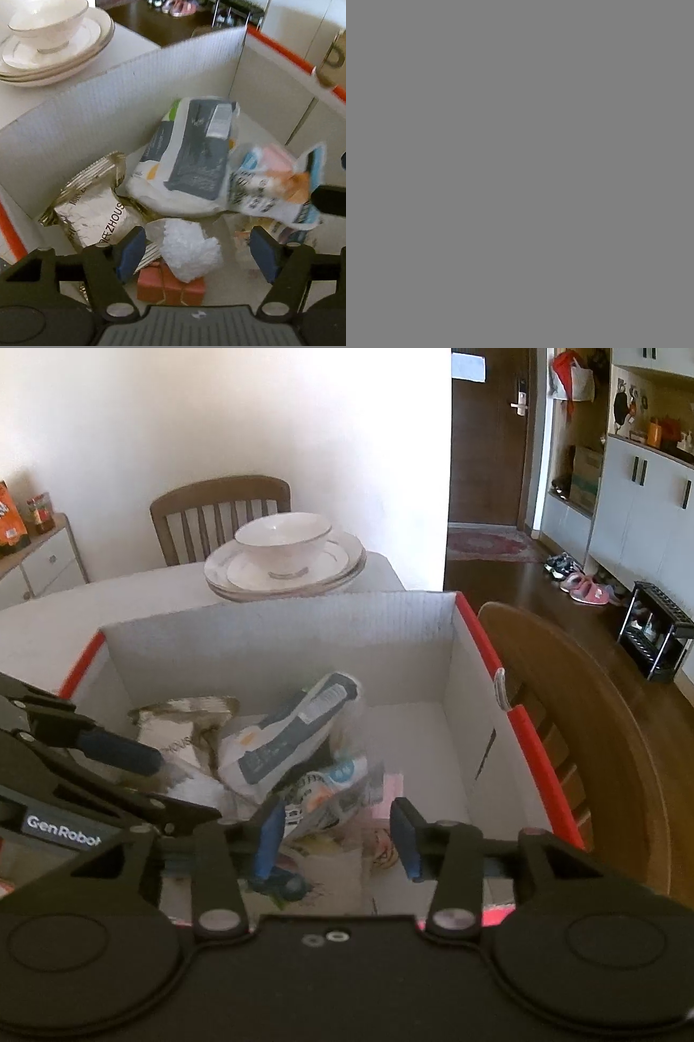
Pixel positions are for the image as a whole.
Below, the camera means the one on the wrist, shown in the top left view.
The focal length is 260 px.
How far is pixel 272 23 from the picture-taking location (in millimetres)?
1614

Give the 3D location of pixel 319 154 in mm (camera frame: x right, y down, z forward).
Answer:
(109, -14, 176)

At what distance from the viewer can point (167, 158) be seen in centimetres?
23.7

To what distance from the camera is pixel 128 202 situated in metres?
0.215

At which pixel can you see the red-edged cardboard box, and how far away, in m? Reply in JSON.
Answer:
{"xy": [117, 102], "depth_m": 0.210}

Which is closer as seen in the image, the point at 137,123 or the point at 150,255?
the point at 150,255

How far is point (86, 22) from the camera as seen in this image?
0.355 m

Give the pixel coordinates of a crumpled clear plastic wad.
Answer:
(189, 249)

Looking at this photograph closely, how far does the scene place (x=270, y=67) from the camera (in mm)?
254

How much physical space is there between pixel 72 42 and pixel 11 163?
0.249m

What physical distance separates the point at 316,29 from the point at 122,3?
1.765 metres

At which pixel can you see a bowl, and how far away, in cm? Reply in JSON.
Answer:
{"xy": [49, 42], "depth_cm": 30.0}

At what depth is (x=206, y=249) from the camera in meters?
0.184

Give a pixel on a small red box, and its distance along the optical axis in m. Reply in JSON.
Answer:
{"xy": [169, 283], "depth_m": 0.185}

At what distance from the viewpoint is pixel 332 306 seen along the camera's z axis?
53 mm

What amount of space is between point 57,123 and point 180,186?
0.106 meters

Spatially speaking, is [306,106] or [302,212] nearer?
[302,212]

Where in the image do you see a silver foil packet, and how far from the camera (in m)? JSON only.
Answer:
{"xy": [91, 212], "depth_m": 0.194}

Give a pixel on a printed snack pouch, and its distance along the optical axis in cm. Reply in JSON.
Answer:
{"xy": [272, 188], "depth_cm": 18.6}

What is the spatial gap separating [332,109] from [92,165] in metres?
0.232

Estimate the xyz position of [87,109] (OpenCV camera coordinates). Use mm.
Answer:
(-66, -48, 191)

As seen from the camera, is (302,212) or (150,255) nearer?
(302,212)

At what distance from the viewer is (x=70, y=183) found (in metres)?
0.208
